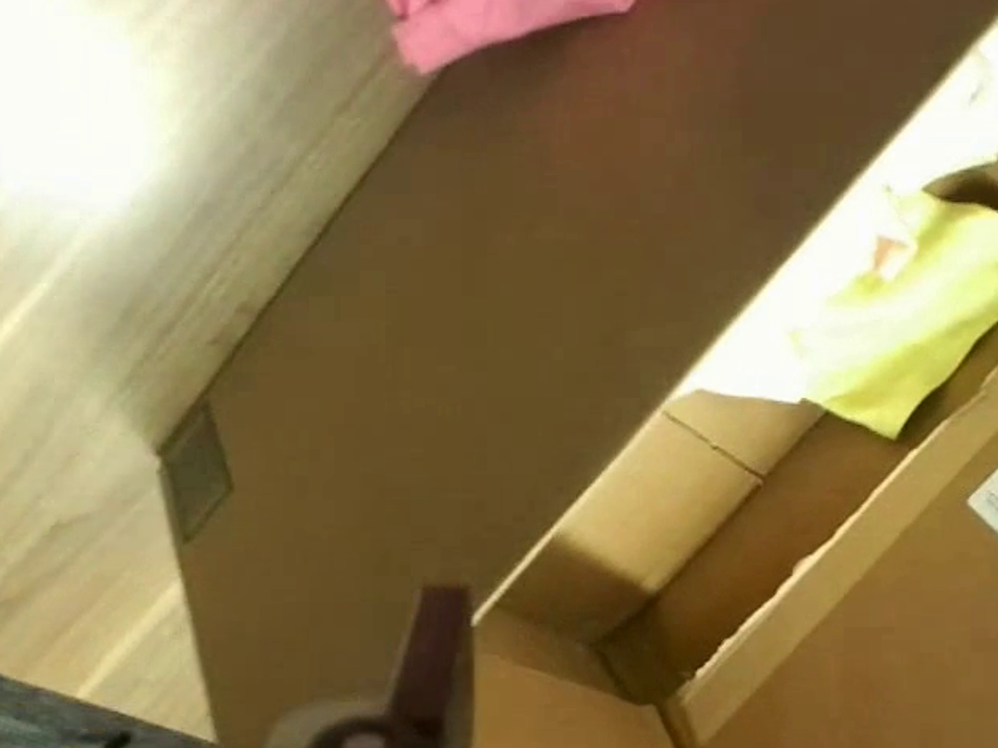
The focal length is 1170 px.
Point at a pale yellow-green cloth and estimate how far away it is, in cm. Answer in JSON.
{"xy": [885, 339], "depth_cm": 69.9}
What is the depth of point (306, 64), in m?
0.53
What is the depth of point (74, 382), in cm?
57.5
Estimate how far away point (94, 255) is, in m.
0.54
